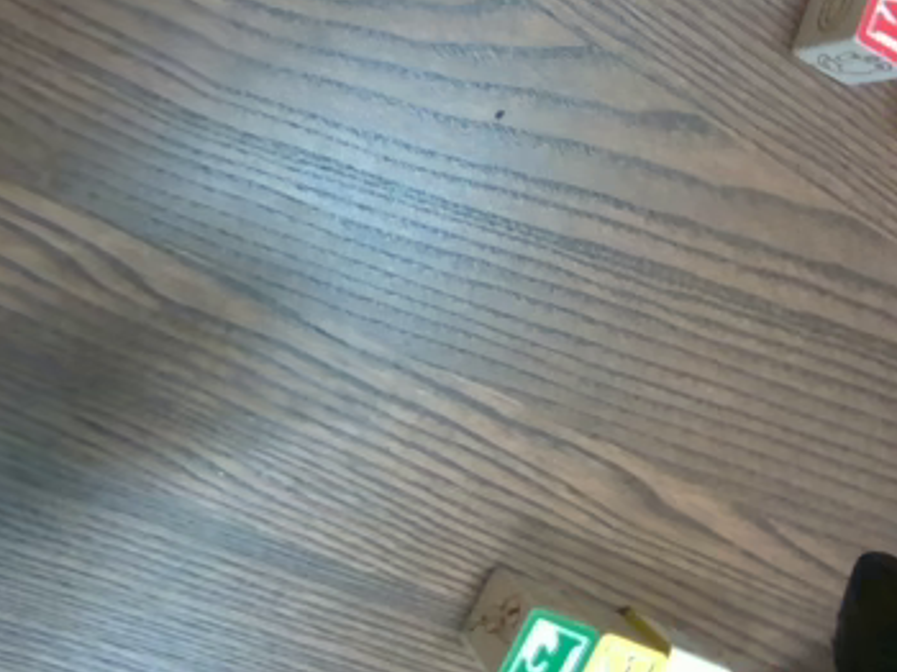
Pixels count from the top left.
Printed on a clear overhead transparency and flipped over, which side of the pale block at column 870, row 24 would the yellow block at column 626, row 665 show up on, right or left?
right
Would a block dropped immediately to the image-left of the green block at column 552, row 650 crowd the space between the green block at column 552, row 650 and the pale block at column 870, row 24?
no
